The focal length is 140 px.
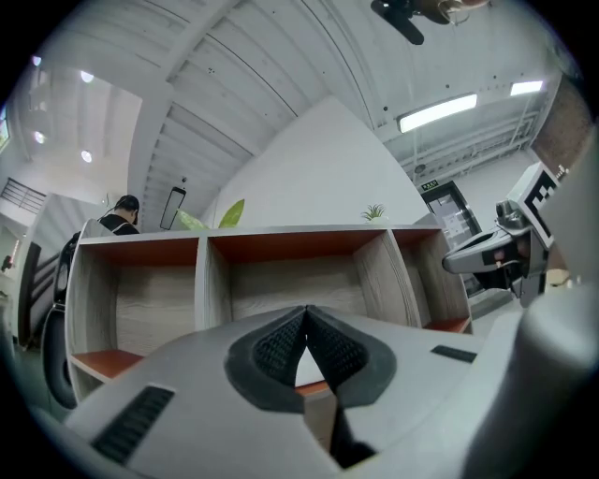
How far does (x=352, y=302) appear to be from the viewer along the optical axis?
300 mm

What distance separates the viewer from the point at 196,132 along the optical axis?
3.825 ft

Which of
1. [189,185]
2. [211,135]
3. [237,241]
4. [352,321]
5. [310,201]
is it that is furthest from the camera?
[189,185]

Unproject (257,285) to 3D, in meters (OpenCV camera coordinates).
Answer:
(-0.090, 0.099, 0.275)

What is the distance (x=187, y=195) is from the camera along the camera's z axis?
6.310ft

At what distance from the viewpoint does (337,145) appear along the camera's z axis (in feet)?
2.67

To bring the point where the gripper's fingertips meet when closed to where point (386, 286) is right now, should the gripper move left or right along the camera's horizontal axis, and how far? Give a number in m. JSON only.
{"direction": "right", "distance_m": 0.158}

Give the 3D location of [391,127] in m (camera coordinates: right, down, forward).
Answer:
(1.132, -1.389, 1.324)

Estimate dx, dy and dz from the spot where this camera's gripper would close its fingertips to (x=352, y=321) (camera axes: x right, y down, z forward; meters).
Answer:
(0.024, 0.000, -0.031)

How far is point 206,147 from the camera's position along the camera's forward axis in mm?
1368

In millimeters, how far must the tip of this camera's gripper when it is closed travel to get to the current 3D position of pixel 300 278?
195

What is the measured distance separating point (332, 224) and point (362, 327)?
0.17m

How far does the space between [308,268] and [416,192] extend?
1.854 ft

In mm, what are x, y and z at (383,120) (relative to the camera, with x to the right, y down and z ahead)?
(1027, -1485, 1319)

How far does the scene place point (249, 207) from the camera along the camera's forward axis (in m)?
1.24

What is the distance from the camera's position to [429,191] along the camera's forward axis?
202.6cm

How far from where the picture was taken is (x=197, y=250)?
0.19 metres

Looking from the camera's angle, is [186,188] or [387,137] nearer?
[387,137]

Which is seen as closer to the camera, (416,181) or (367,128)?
(367,128)

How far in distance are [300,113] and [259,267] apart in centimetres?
169.9

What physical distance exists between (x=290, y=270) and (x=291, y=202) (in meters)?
0.68

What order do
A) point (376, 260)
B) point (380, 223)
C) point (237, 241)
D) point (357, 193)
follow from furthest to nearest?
point (357, 193), point (380, 223), point (376, 260), point (237, 241)

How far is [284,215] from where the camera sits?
91.2 centimetres

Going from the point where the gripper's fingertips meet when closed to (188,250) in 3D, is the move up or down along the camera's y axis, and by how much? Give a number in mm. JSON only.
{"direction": "up", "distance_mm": 34}

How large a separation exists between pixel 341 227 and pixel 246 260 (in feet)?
0.63

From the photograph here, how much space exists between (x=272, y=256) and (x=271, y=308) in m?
0.10

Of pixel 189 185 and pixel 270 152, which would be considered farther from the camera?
pixel 189 185
